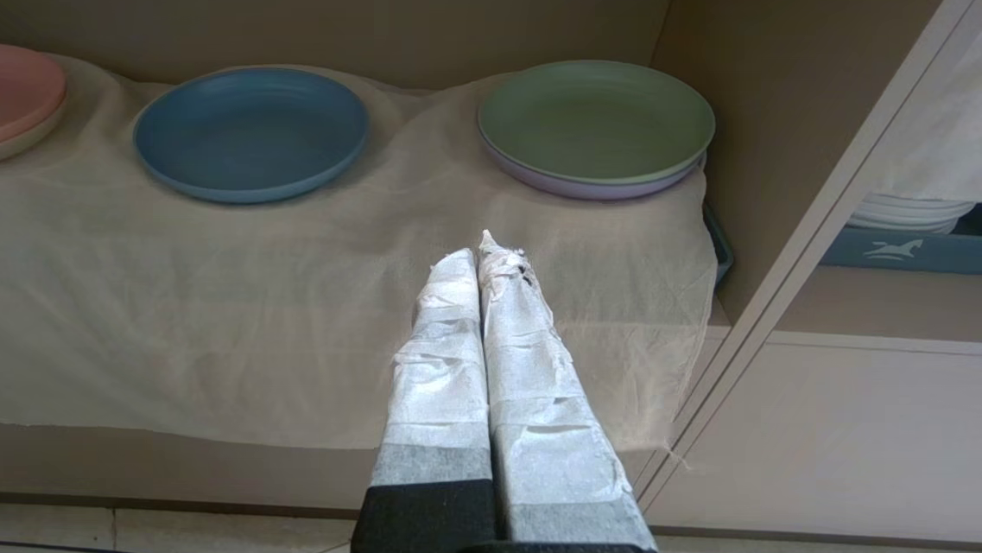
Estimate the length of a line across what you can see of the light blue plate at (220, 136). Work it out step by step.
Physical span ≈ 19.4 cm
Edges: (133, 136), (367, 136)
Span in pixels = 367 - 133 = 234 px
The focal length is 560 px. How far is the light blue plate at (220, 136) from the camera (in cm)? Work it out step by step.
Depth = focal length · physical span / span in pixels = 560 · 19.4 / 234 = 46.4 cm
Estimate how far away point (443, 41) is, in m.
0.628
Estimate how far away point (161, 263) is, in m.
0.430
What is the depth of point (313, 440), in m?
0.529
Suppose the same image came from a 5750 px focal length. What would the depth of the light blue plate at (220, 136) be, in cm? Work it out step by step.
Depth = focal length · physical span / span in pixels = 5750 · 19.4 / 234 = 476.7 cm
